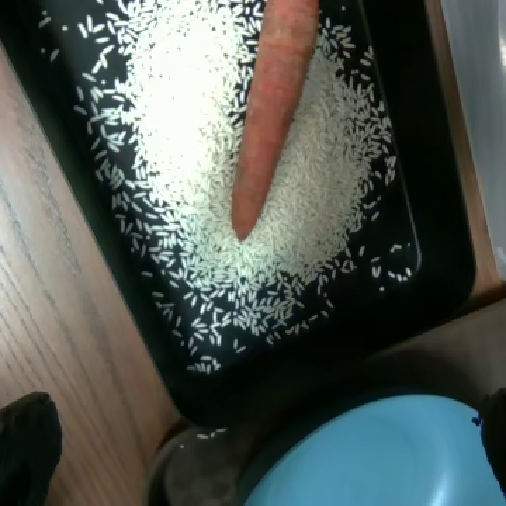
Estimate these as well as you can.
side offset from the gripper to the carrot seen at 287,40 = Right 10 mm
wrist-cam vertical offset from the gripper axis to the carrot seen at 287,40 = Up 68 mm
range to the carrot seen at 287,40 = 215 mm
